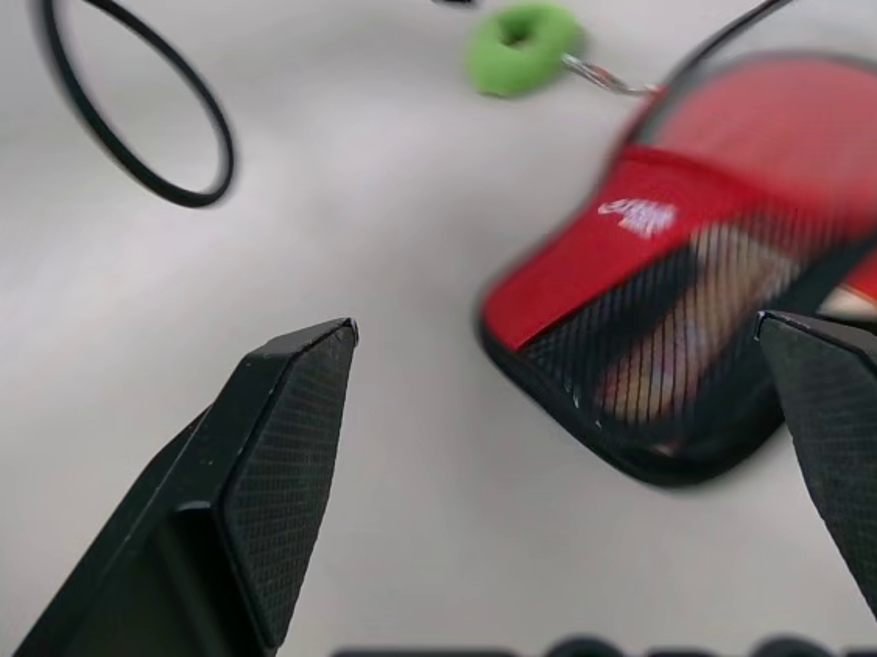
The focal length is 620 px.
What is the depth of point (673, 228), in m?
0.28
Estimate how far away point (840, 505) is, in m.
0.08
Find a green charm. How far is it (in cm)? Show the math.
Position in the image: (524, 47)
Edges: (468, 75), (578, 20)
Apparent span = √((578 − 468)² + (75 − 20)²) = 123 px
Real span ≈ 7.5 cm
Distance = focal length × real span / apparent span = 620 × 7.5 / 123 = 37.8 cm
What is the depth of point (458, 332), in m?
0.27
